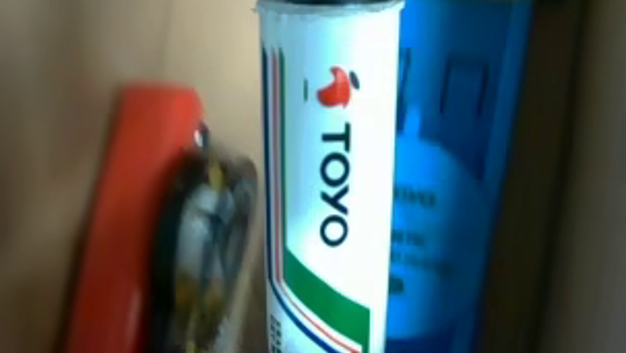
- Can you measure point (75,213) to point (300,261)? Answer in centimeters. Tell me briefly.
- ~12.8cm
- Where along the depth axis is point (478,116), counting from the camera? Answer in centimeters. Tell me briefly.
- Somewhere near 18.5cm.
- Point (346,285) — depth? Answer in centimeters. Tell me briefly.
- 7.8cm.
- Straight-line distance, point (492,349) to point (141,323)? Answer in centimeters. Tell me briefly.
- Roughly 10.1cm.
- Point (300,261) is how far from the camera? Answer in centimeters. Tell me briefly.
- Roughly 7.8cm from the viewpoint.
